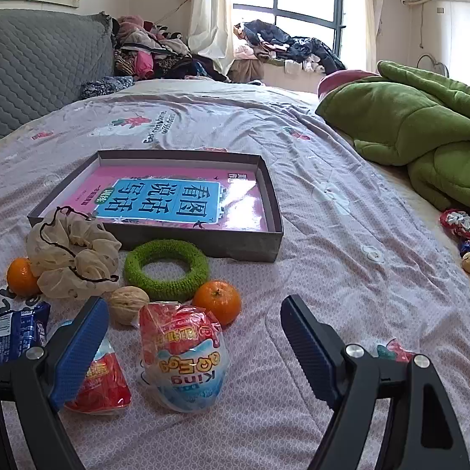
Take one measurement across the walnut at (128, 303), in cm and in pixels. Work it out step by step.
True size: about 3.2 cm
Edges: (123, 286), (135, 325)
Apparent size = sqrt((135 - 123)^2 + (325 - 286)^2) = 41 px
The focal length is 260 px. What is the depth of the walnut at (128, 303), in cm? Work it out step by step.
Distance = focal length * true size / apparent size = 260 * 3.2 / 41 = 20.3 cm
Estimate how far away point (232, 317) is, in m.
0.193
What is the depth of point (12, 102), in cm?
74.0
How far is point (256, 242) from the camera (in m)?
0.256
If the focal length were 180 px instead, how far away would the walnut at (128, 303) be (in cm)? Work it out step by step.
Distance = focal length * true size / apparent size = 180 * 3.2 / 41 = 14.0 cm
